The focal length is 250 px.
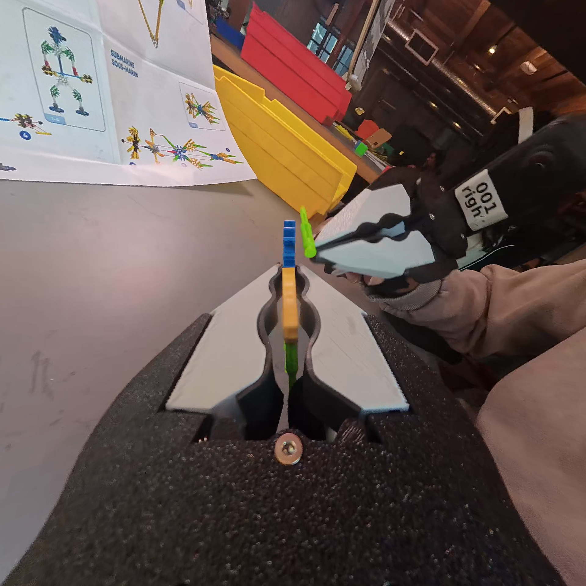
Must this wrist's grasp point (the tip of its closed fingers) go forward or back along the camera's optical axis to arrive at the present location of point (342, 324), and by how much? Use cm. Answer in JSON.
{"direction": "back", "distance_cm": 6.1}

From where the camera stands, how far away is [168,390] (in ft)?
0.222

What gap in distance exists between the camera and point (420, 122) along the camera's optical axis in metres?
4.804

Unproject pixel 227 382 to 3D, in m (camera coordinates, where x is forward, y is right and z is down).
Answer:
(0.070, -0.019, 0.025)

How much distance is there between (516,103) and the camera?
451.5 centimetres

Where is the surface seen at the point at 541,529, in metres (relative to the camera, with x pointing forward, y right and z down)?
(0.178, 0.180, 0.171)

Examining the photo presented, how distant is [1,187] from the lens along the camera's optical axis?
0.180 m

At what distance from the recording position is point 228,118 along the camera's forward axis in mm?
422

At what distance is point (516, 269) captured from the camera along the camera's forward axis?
945 millimetres

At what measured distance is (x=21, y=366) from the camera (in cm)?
12.4

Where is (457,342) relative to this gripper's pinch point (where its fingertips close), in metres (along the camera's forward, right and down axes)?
(0.227, 0.253, 0.091)

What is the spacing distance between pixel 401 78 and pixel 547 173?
20.888 ft

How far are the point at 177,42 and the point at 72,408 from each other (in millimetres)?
417

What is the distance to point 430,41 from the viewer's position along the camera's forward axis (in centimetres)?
445.9

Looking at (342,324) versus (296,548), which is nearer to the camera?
(296,548)

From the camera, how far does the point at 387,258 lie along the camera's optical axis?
0.153 m

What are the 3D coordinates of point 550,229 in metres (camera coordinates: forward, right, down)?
(0.866, 0.908, -0.224)

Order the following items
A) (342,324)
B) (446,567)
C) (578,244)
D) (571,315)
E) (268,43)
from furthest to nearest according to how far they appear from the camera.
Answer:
(578,244), (268,43), (571,315), (342,324), (446,567)

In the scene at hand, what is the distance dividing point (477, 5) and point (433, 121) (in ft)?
4.823

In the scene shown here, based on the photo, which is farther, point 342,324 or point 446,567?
point 342,324

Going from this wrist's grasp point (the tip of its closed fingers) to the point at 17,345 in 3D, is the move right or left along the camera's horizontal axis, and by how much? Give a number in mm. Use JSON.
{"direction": "left", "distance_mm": 144}

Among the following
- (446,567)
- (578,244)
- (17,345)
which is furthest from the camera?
(578,244)

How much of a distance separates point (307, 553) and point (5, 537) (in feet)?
0.430

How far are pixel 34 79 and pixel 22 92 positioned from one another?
1.5 centimetres

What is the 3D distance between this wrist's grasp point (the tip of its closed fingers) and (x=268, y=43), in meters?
0.740

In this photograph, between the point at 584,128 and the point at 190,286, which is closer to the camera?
the point at 584,128
